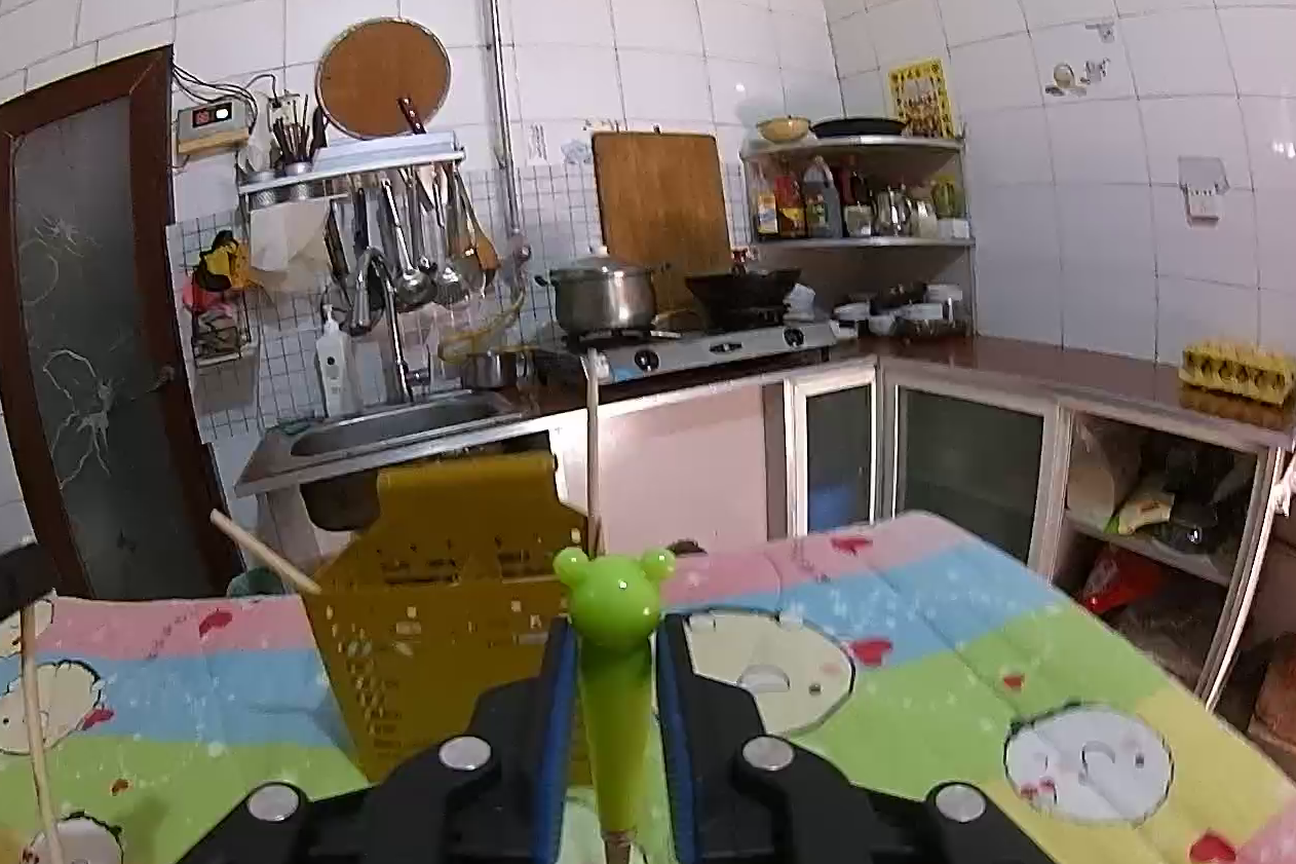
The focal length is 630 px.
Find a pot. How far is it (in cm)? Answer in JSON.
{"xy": [601, 296], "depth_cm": 141.2}
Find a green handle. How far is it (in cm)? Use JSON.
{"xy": [612, 589], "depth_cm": 11.3}
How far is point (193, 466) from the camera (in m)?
1.443
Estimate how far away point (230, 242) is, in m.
1.224
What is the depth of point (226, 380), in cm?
143.5
